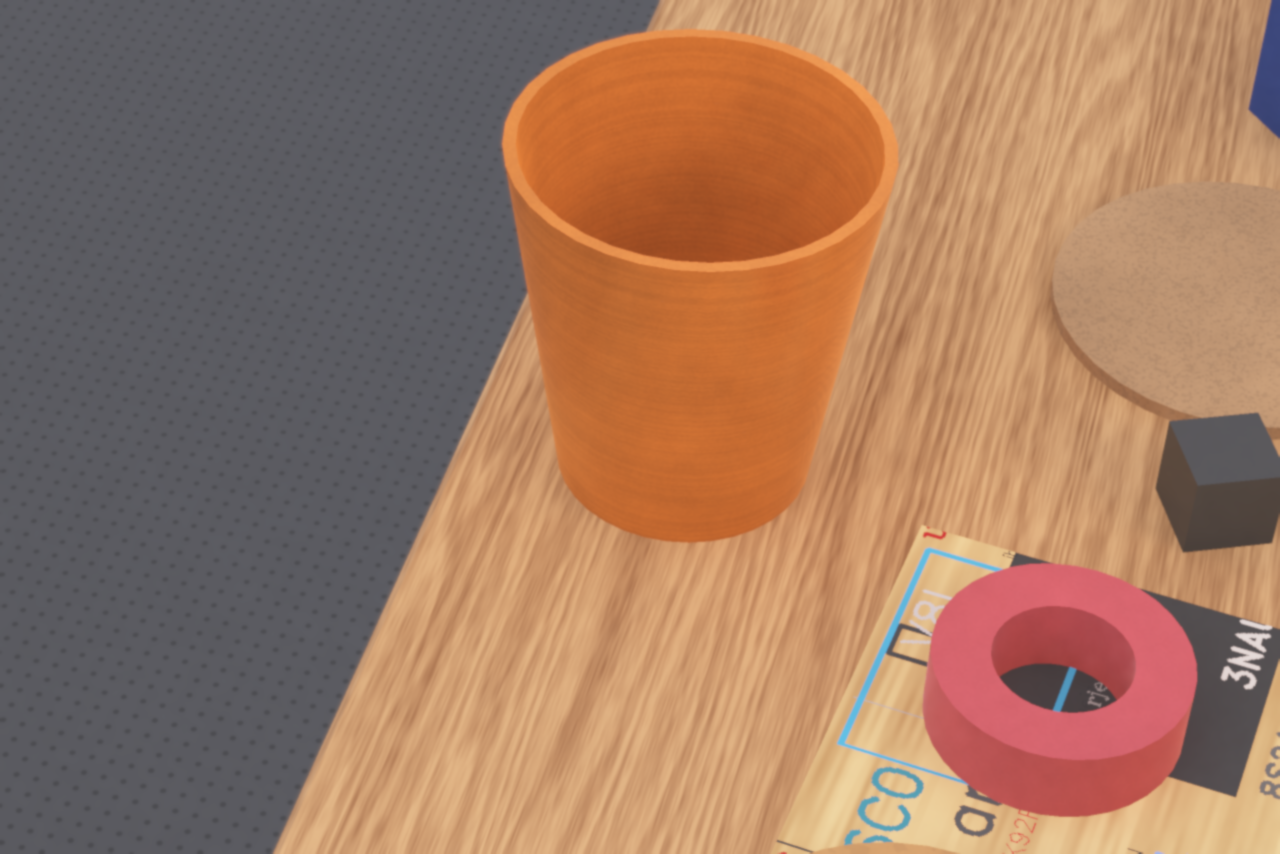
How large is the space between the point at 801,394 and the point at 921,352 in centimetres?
8.9

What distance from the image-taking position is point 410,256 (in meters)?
2.216

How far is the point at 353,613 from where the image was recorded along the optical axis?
1946 mm

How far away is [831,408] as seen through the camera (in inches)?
29.09

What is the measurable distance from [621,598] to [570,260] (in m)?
0.090

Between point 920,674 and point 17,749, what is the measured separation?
1272mm

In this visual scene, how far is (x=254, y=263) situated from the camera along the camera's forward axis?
2205mm

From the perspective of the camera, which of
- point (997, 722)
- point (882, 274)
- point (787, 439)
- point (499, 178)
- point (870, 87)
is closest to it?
point (997, 722)

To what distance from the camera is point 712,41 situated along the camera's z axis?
691 millimetres

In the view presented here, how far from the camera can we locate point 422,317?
2.166 meters

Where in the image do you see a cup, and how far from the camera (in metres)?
(682,345), 0.647 metres

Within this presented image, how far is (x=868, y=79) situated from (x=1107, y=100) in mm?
68

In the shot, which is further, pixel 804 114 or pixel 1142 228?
pixel 1142 228

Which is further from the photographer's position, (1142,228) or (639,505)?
(1142,228)

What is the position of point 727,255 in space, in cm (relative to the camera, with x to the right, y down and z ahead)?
(2.1, -4.2, 72.3)

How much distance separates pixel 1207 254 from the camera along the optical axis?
2.564 feet

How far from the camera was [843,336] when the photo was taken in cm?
67.5

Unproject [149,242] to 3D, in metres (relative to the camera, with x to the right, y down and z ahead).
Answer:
(-0.368, -0.139, 2.219)
